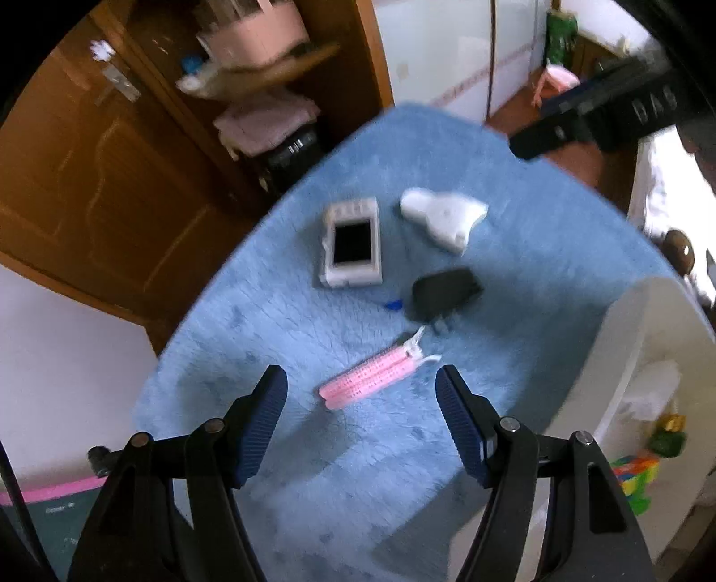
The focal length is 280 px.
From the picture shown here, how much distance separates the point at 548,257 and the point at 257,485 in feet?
1.20

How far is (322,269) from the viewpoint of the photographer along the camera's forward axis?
24.4 centimetres

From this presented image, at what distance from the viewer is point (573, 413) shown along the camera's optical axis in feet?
0.57

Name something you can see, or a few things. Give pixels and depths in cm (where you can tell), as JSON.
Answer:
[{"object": "pink hair clip", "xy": [373, 378], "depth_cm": 21.0}, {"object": "black plug adapter", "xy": [445, 293], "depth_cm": 21.6}, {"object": "blue fuzzy table cover", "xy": [537, 250], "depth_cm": 22.6}, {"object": "green bottle", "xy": [666, 436]}, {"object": "white tray", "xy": [626, 340]}, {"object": "colour cube", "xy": [635, 479]}]

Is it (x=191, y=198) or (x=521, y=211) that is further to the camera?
(x=191, y=198)

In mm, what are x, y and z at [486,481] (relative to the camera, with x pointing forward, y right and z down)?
(62, 38, 54)

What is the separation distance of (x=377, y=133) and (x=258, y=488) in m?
0.44

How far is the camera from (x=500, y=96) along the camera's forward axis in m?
1.02

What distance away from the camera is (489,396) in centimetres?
20.1

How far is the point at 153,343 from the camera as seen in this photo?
3.481 feet

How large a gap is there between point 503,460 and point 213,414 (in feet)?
0.93

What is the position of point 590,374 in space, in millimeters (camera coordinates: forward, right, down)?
(180, 213, 68)

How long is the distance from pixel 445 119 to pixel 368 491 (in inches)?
17.19

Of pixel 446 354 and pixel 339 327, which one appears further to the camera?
pixel 339 327

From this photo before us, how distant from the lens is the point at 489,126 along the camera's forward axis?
107.1 centimetres

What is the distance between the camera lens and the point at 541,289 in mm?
216

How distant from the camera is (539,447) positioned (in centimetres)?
6.0

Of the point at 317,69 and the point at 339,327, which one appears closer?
the point at 339,327
